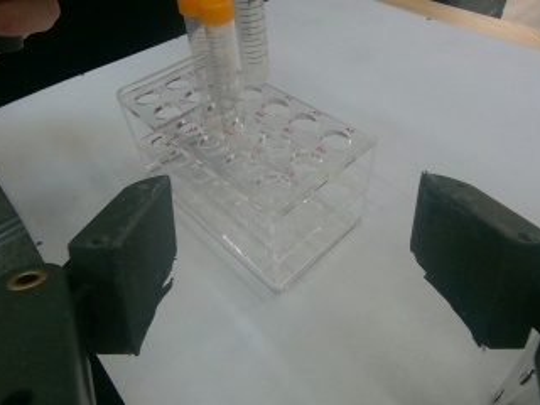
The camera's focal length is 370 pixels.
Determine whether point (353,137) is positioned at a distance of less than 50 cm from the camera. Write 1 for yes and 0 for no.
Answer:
1
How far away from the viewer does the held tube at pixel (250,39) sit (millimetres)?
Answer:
Its depth is about 204 mm.
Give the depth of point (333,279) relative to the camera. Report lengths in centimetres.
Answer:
About 22.2 cm.
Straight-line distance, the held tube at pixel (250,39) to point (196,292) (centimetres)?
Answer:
That's roughly 15.0 cm.
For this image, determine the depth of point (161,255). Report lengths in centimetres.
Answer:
The camera is 9.1 cm from point (161,255).
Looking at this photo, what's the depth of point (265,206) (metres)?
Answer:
About 0.171 m from the camera.
